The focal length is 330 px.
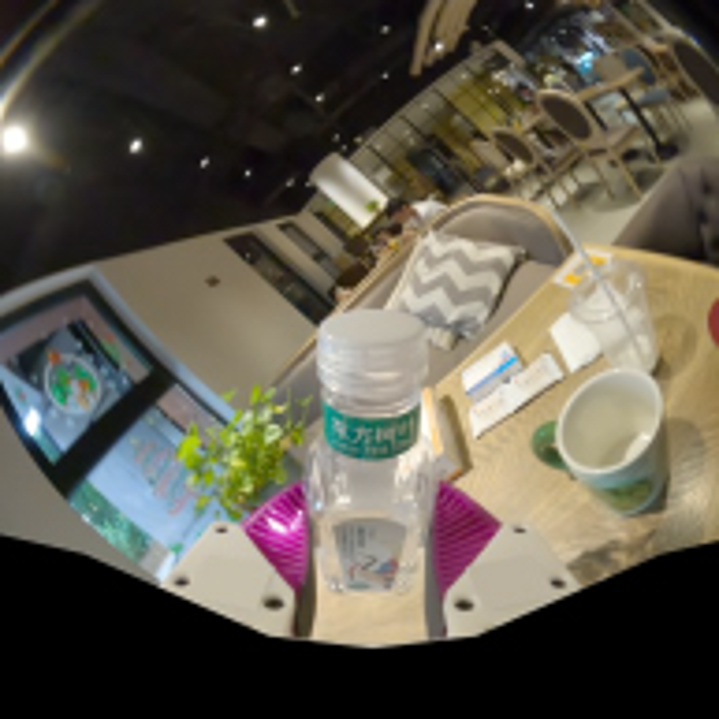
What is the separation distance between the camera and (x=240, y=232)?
407.8 centimetres

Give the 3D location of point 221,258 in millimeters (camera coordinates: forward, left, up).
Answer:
(3172, 1494, 1072)

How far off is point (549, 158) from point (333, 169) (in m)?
3.528

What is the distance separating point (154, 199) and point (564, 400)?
3.542 metres

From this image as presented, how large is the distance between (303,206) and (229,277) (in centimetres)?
368.4

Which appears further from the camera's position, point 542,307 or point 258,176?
point 258,176

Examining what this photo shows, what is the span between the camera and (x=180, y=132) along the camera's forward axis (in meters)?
2.051

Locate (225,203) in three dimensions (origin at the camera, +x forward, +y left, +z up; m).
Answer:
(3.763, 1.833, 2.093)

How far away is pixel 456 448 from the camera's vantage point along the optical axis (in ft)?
1.353

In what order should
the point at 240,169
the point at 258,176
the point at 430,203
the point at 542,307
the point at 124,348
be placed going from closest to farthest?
the point at 542,307 → the point at 124,348 → the point at 430,203 → the point at 240,169 → the point at 258,176

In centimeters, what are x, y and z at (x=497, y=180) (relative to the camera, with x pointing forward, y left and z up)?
(483.1, -245.1, 321.7)

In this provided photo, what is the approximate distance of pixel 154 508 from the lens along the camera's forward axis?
1.170 meters

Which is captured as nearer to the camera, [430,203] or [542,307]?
[542,307]

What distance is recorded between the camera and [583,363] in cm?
33.0

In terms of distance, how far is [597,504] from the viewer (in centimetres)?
20.3

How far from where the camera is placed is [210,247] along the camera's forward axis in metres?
3.129

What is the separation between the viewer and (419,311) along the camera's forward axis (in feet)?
3.985

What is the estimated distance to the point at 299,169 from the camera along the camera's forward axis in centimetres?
462.7

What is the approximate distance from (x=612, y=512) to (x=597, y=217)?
252.9 cm

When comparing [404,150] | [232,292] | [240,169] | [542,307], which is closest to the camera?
[542,307]

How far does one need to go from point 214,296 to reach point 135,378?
3.984ft

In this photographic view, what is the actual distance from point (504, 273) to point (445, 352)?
1.202ft

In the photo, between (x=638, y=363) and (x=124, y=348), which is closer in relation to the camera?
(x=638, y=363)
